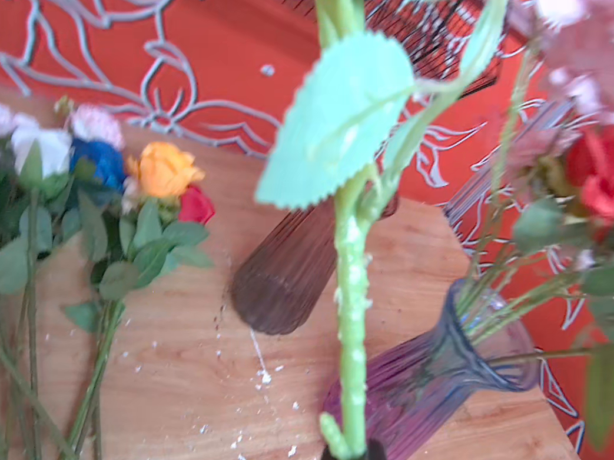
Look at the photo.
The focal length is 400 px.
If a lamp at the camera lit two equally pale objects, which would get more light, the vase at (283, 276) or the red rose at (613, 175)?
the red rose
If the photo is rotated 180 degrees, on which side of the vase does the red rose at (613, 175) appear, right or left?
left
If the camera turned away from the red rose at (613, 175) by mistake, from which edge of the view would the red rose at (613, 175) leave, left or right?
right
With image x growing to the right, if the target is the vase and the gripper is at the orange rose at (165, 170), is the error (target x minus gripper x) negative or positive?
positive
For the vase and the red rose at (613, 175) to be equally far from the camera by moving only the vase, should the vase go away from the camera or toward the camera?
toward the camera
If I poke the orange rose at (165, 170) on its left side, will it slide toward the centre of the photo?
yes
